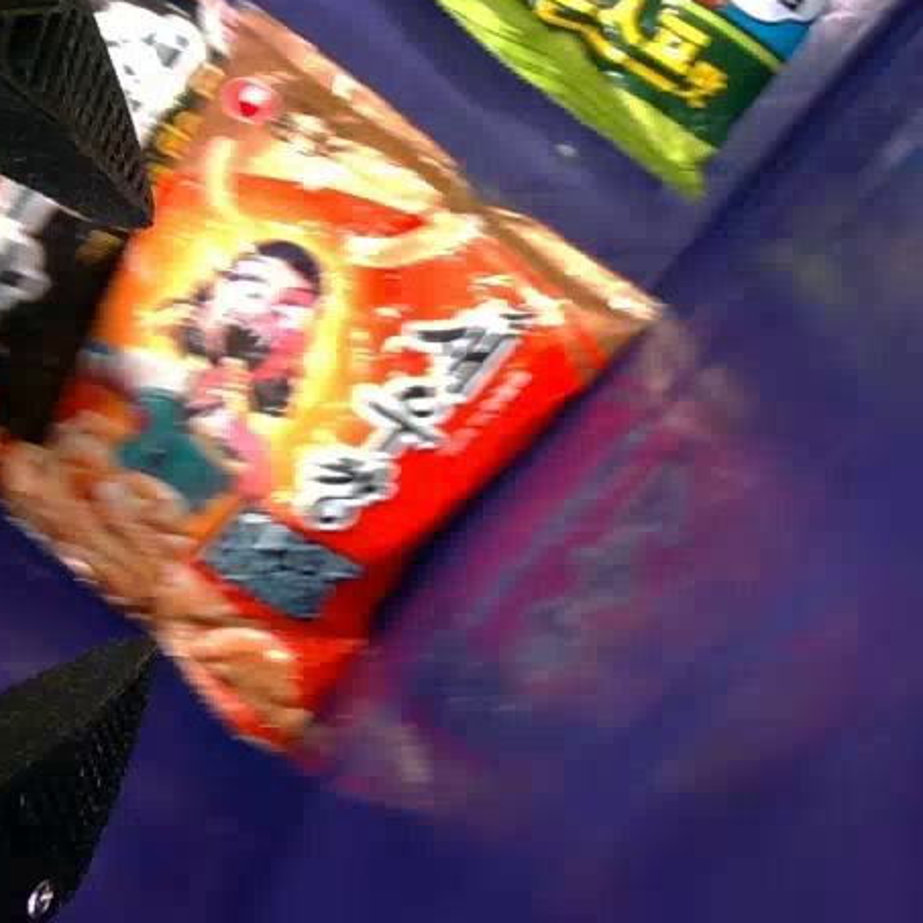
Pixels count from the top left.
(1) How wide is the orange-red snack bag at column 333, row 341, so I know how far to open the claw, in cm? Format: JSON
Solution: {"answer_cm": 20.1}
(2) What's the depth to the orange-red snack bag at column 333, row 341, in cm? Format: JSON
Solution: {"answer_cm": 26.9}
